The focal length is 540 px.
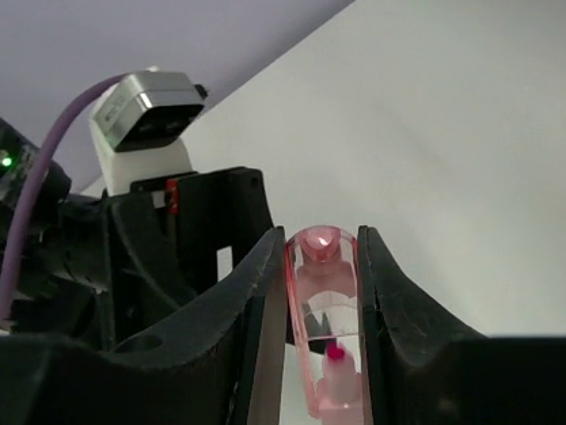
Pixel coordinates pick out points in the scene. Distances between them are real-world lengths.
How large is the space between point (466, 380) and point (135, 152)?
28.3 cm

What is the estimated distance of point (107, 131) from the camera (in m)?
0.29

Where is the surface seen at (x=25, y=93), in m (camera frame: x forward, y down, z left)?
(0.709, -0.153, 0.326)

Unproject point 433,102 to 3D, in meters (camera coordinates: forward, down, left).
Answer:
(0.582, -0.123, -0.169)

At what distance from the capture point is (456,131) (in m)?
0.55

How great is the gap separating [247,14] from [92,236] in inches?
20.11

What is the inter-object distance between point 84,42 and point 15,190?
1.463 feet

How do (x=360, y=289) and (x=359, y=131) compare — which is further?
(x=359, y=131)

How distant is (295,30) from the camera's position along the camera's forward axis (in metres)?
0.78

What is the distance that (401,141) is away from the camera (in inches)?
22.62

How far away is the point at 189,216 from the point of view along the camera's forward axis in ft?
1.02

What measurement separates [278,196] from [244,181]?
0.29 meters

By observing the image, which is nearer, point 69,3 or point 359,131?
point 359,131

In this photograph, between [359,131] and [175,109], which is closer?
[175,109]

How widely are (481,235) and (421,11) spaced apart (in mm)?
352

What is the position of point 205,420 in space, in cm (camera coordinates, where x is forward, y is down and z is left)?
(4.3, 1.6, 0.6)

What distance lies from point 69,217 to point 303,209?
0.992 ft

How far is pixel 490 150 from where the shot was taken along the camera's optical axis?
0.51 m

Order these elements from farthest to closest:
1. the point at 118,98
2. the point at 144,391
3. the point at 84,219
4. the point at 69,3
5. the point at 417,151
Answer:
1. the point at 69,3
2. the point at 417,151
3. the point at 84,219
4. the point at 118,98
5. the point at 144,391

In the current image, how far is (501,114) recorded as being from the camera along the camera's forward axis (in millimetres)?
528

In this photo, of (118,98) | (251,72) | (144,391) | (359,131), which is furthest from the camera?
(251,72)

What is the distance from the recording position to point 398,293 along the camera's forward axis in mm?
94

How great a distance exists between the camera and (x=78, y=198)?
1.136 ft
